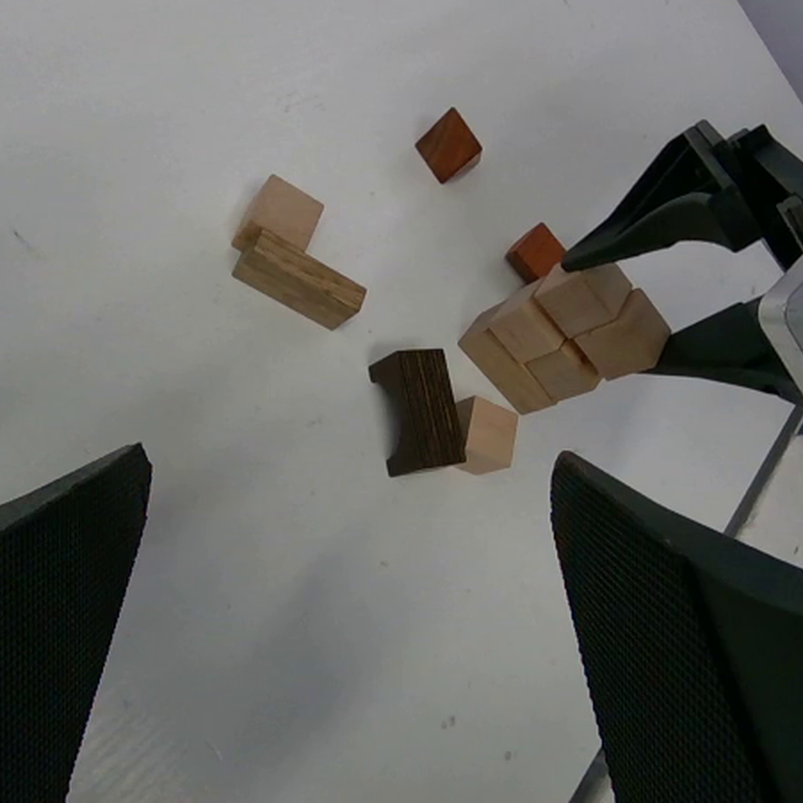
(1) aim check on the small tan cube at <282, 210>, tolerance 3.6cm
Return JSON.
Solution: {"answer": false}
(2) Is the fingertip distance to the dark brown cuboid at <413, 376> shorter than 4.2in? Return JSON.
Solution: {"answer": false}
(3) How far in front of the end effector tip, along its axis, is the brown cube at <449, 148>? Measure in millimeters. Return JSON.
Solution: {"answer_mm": 285}
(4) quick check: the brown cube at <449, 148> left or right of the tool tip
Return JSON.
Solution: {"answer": "right"}
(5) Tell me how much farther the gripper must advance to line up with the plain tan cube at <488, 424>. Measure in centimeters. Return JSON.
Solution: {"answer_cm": 13.1}
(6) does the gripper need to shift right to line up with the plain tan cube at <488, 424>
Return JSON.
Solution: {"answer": true}
